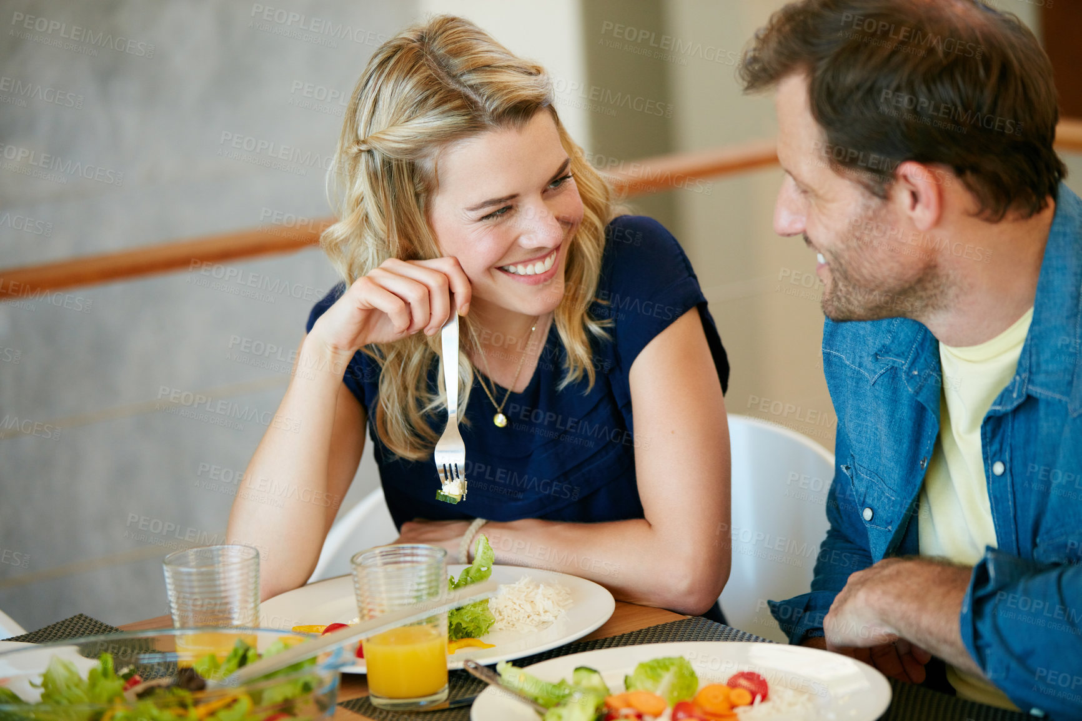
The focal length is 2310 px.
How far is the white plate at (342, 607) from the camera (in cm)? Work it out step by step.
Edges: (261, 625), (613, 600)
Actual span ≈ 27.9 cm
Apparent span = sqrt((613 - 261)^2 + (625 - 600)^2) = 353 px
Distance = focal length * actual span / apparent span = 2310 * 27.9 / 353 = 182.6 cm
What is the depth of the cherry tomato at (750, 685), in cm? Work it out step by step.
Edges: (728, 678), (767, 696)
Actual span ≈ 3.0 cm
Apparent span = sqrt((767 - 728)^2 + (696 - 678)^2) = 43 px
Distance = focal length * actual span / apparent span = 2310 * 3.0 / 43 = 161.2 cm
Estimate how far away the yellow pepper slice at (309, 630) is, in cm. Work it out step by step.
Edges: (291, 629), (324, 629)
Actual span ≈ 2.6 cm
Apparent span = 324 - 291 = 33 px
Distance = focal length * actual span / apparent span = 2310 * 2.6 / 33 = 182.0 cm
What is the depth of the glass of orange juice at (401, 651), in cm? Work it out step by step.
Edges: (397, 544), (410, 710)
Actual span ≈ 11.8 cm
Apparent span = sqrt((410 - 397)^2 + (710 - 544)^2) = 167 px
Distance = focal length * actual span / apparent span = 2310 * 11.8 / 167 = 163.2 cm
